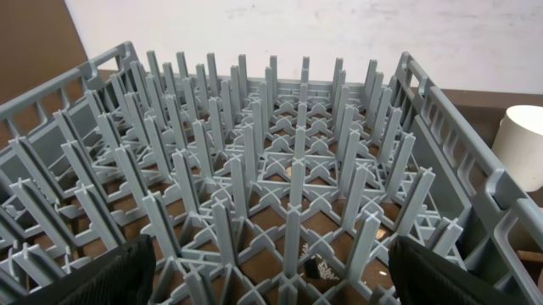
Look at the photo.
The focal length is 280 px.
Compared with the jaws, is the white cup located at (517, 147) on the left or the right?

right

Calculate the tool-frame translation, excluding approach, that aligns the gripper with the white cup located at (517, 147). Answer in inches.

right 10.4, down 2.1

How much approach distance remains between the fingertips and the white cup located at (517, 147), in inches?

7.8

